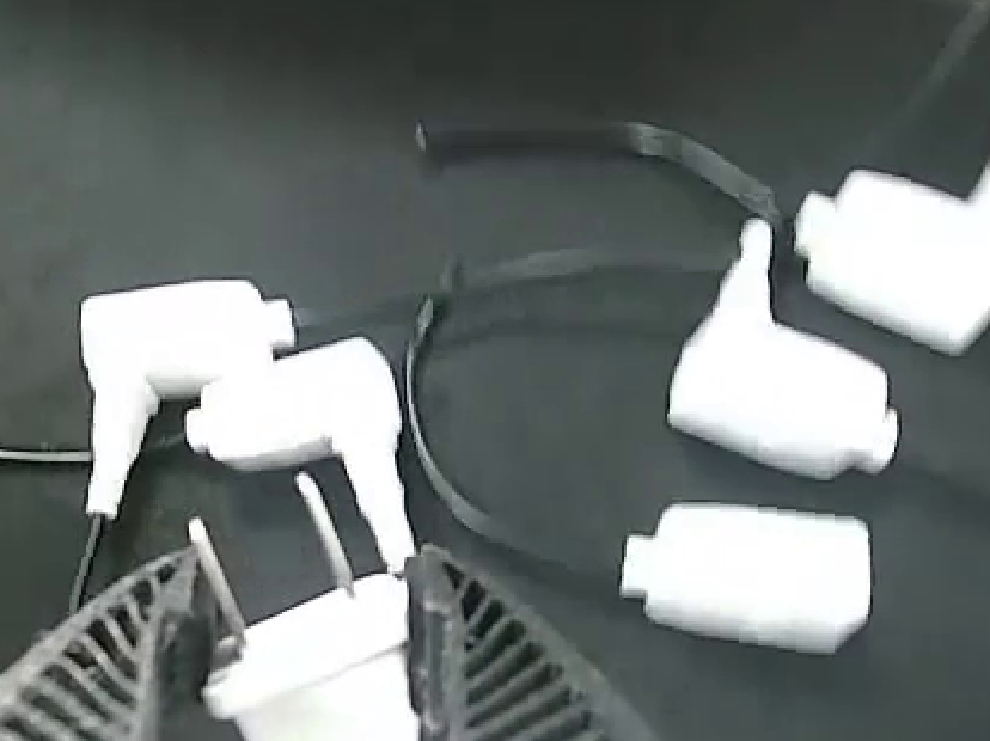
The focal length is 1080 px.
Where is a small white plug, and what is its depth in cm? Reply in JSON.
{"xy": [914, 256], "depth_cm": 30.1}
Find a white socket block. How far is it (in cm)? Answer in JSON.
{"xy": [761, 577], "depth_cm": 26.5}
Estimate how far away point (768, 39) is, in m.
0.349
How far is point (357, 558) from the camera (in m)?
0.290
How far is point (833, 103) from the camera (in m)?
0.339
